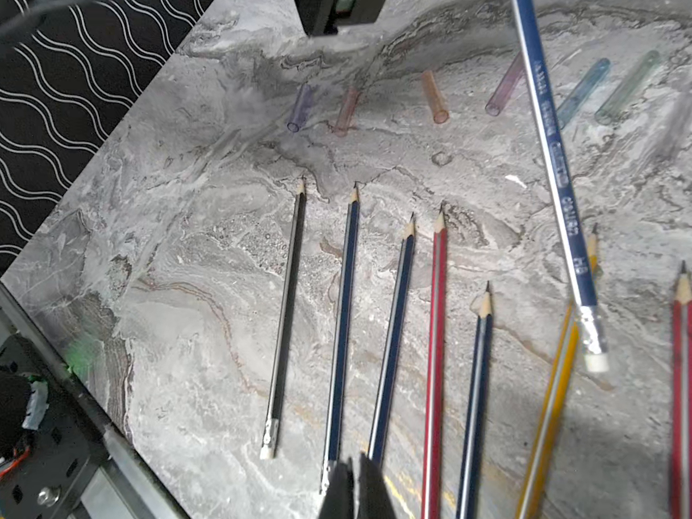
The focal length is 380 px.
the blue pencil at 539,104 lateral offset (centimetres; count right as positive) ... 5.6
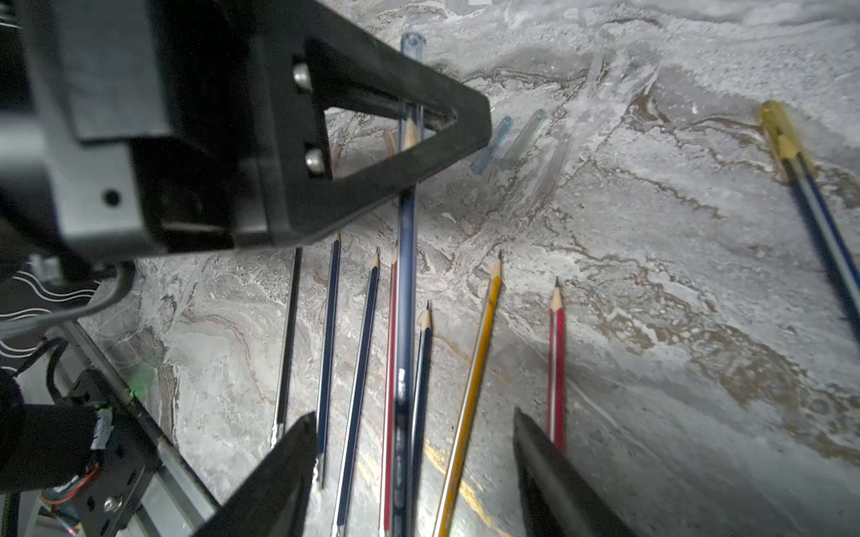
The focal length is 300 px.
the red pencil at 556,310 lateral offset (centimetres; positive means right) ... 7.7
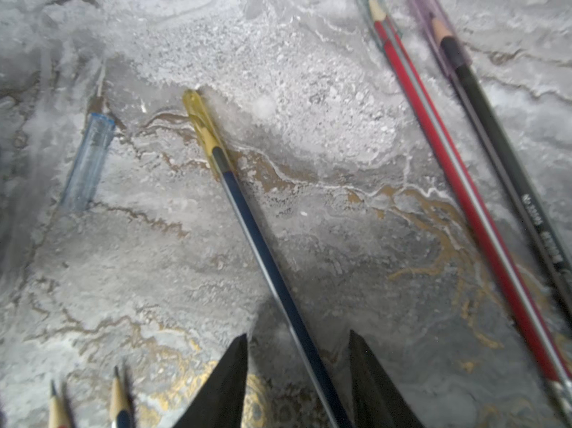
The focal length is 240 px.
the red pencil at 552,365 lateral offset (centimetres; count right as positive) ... 9.1
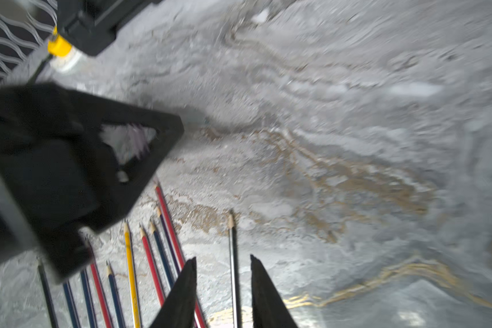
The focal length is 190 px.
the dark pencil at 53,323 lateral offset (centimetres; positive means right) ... -24.9
